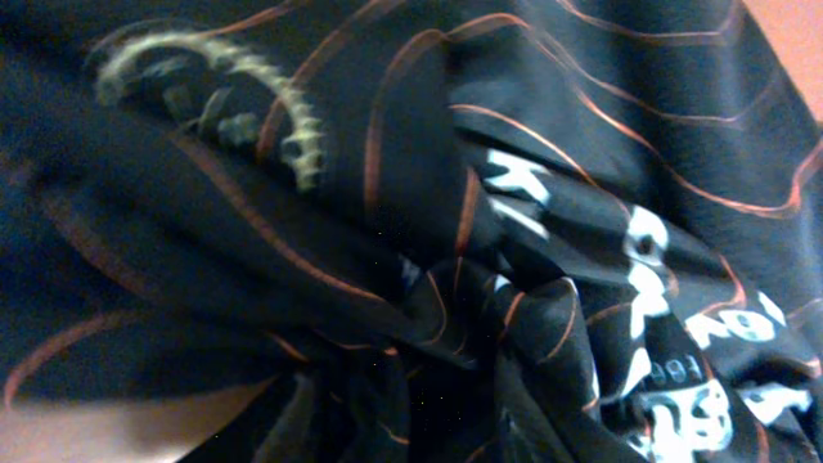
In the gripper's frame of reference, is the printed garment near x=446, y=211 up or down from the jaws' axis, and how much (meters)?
up: 0.035
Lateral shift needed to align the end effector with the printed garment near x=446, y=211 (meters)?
right: 0.009
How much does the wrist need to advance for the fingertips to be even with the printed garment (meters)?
0.018
